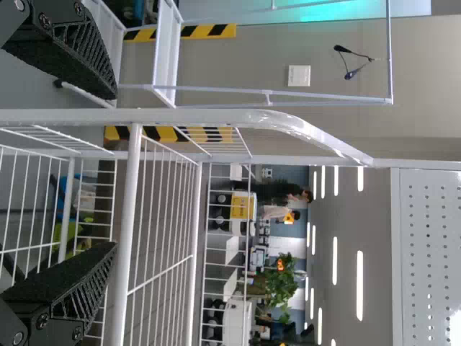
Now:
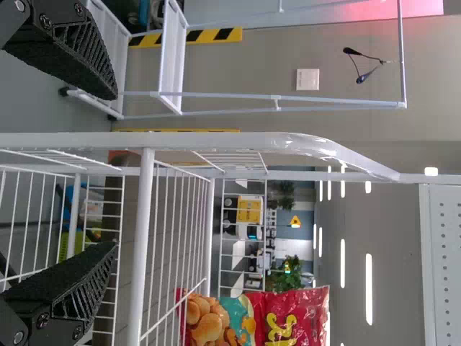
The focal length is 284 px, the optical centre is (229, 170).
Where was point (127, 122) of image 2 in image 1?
hidden
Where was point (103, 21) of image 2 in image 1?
[98, 15]
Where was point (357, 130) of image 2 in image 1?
[346, 125]
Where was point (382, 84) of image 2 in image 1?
[371, 81]
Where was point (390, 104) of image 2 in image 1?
[378, 100]
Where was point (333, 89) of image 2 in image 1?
[323, 85]
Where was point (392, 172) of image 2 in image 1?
[366, 157]
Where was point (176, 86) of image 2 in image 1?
[170, 80]
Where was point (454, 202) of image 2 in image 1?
[423, 185]
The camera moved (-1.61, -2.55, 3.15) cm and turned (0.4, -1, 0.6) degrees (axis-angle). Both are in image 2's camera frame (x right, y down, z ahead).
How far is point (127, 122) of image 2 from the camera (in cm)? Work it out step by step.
In image 1: hidden, so can't triangulate
Depth ≈ 171.6 cm
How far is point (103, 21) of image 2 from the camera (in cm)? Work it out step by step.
In image 1: (98, 15)
Lens distortion: small
Without the rotation = (98, 15) rotated by (-0.4, 1, -0.6) degrees = (103, 20)
Parallax in y = 20 - 21 = -1 px, too small to triangulate
Depth ≈ 151.7 cm
